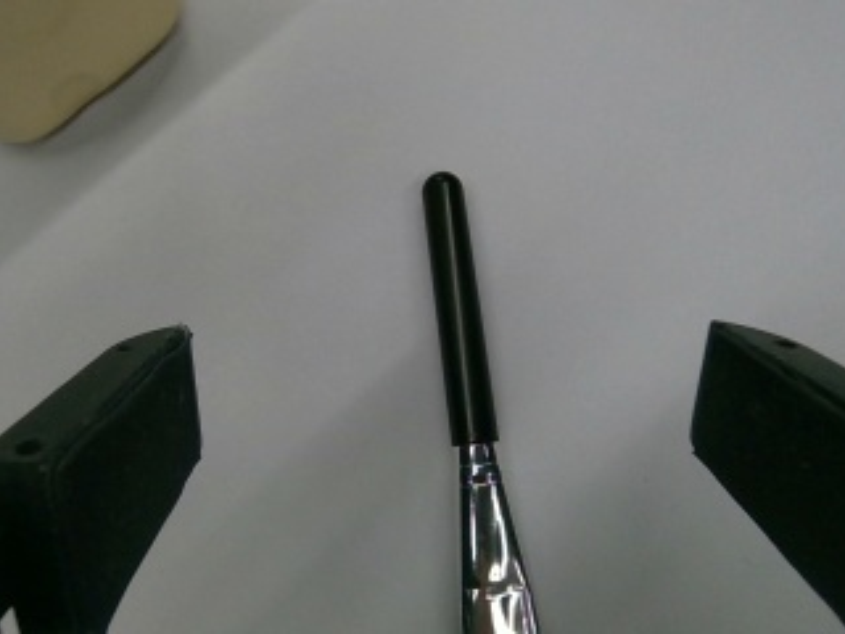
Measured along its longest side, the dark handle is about 7.2 cm.
